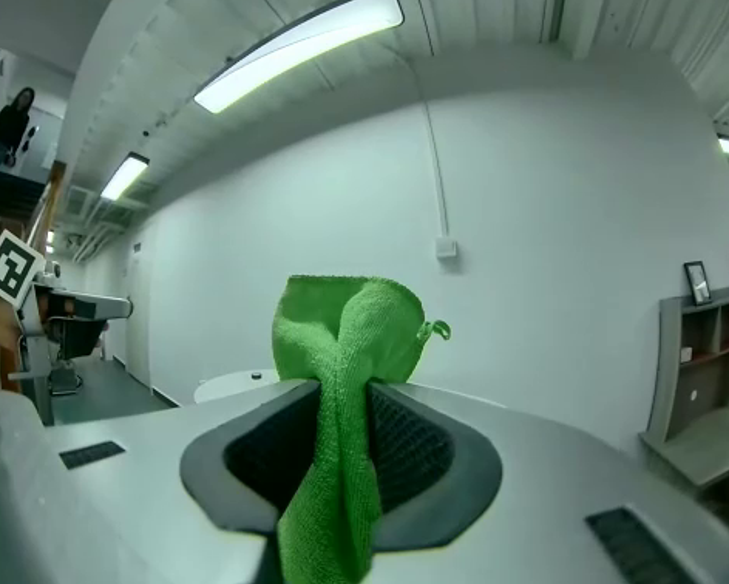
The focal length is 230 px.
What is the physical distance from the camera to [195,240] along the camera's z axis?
68.04 inches

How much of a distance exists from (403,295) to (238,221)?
176.0 cm

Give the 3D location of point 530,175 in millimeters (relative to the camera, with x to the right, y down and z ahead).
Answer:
(769, -514, 864)

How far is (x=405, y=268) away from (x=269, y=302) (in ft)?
2.798

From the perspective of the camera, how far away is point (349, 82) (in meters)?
1.211

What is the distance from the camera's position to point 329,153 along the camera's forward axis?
1.245m

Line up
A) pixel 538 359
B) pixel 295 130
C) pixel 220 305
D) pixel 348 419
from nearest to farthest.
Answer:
pixel 348 419 → pixel 538 359 → pixel 295 130 → pixel 220 305

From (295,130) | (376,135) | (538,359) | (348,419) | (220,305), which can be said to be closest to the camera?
(348,419)

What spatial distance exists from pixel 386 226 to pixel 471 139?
0.617m

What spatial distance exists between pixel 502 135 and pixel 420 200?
21.12 inches

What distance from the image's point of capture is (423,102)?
1.035 m

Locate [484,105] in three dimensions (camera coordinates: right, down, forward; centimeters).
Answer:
(64.2, -94.9, 92.2)

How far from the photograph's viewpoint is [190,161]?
6.212ft

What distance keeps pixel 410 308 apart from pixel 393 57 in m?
1.727

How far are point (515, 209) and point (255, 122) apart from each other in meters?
2.003

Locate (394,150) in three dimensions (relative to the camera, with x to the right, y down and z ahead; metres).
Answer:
(0.169, -0.748, 1.099)

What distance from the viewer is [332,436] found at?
9.6 centimetres

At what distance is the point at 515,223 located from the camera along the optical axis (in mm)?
898

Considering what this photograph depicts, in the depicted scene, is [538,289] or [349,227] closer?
[538,289]

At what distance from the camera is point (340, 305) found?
0.395 ft

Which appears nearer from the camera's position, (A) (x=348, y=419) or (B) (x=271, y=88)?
(A) (x=348, y=419)

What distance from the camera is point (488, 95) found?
2.977 feet

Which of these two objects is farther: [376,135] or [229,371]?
[229,371]
